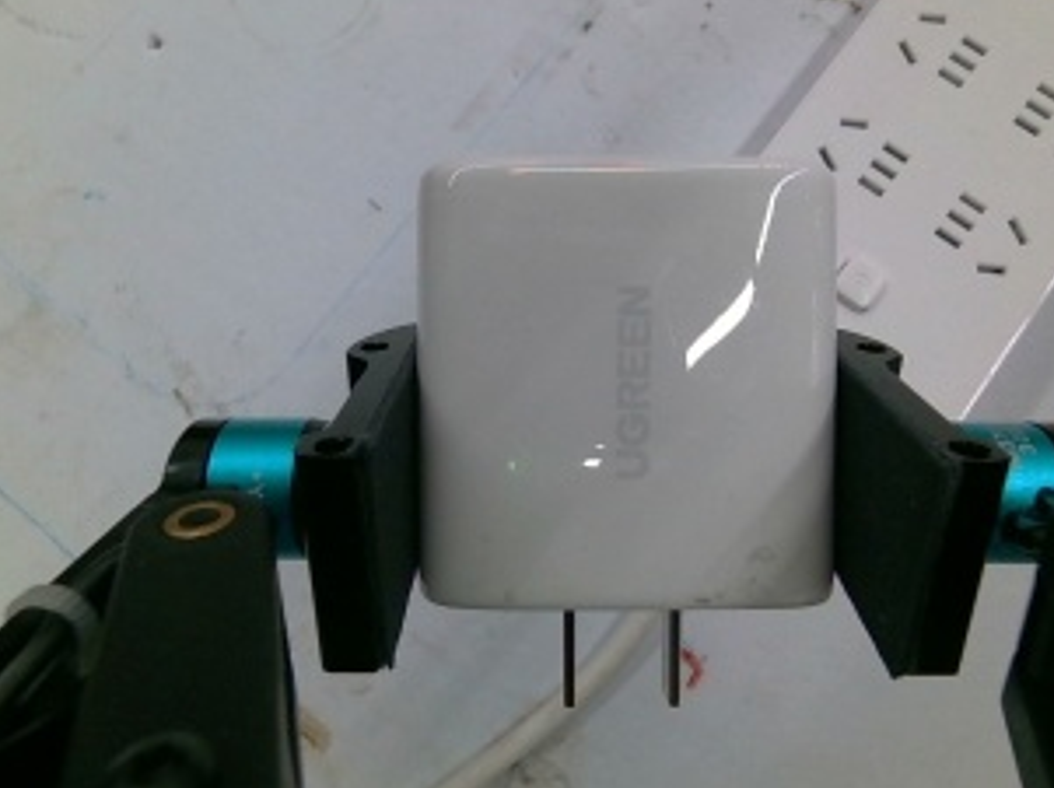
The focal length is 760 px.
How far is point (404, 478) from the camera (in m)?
0.087
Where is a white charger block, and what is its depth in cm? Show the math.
Position in the image: (625, 309)
Opposite edges: (626, 162), (626, 607)
Size in pixels = 607 − 162 = 445 px
Real size ≈ 5.3 cm
Depth = focal length × real size / size in pixels = 760 × 5.3 / 445 = 9.1 cm
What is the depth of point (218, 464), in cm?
8.3
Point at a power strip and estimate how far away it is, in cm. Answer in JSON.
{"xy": [985, 106], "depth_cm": 21.7}
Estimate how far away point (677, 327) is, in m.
0.090
